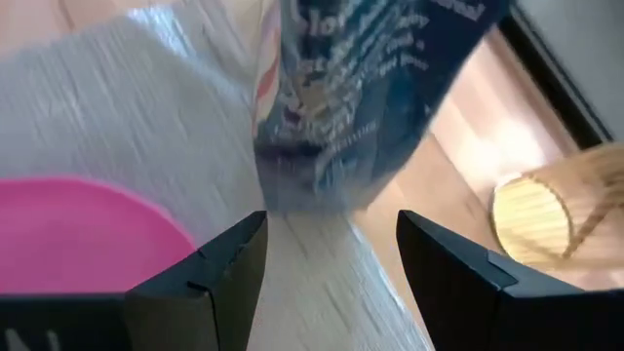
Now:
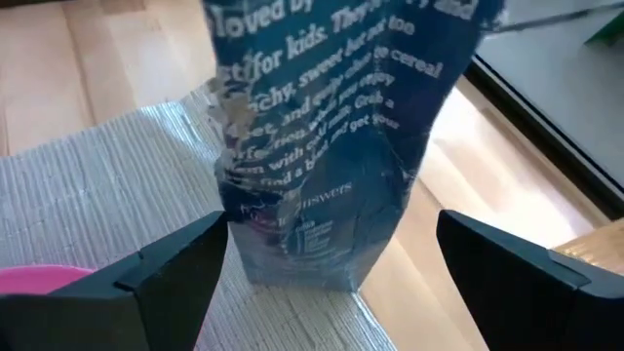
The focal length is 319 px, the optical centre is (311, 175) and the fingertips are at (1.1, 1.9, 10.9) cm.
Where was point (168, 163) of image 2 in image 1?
[163, 77]
